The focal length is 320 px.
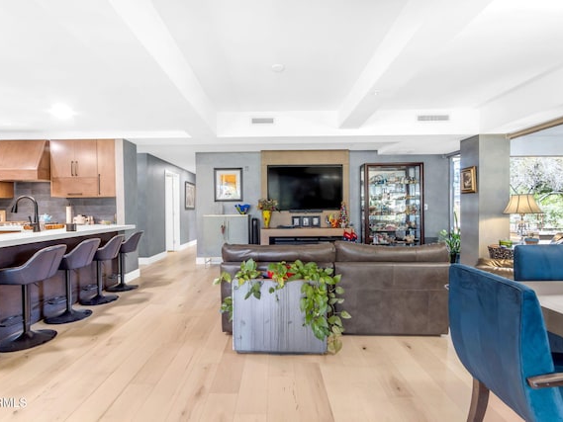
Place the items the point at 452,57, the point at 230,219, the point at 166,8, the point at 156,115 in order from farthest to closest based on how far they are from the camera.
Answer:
the point at 230,219 > the point at 156,115 > the point at 452,57 > the point at 166,8

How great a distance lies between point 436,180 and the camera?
6.66 m

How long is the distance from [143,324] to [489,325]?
2.91 meters

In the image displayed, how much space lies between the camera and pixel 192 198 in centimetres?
943

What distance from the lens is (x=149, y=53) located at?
2195 mm

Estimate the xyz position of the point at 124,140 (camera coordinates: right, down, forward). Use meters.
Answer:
(-2.49, -1.11, 4.91)

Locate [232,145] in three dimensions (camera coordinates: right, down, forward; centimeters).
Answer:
(-92, -120, 579)

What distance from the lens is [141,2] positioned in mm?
1981

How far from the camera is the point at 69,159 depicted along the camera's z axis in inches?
193

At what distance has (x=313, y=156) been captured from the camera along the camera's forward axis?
6445 millimetres

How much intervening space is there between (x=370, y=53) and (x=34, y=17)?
8.65ft

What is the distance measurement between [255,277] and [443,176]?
5.65 m

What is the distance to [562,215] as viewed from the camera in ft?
20.7

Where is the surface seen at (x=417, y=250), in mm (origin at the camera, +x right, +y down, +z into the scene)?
(1182, 347, 2796)

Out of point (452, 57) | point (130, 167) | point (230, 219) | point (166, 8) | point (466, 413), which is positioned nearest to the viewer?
point (466, 413)

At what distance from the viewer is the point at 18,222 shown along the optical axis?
517 centimetres

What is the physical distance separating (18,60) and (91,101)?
3.12 ft

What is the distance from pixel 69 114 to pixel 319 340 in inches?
162

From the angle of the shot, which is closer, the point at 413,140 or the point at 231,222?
the point at 413,140

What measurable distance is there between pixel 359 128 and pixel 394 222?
8.19ft

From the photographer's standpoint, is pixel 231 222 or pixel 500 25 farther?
pixel 231 222

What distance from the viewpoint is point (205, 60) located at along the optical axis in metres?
2.98

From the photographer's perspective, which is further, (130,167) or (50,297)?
(130,167)
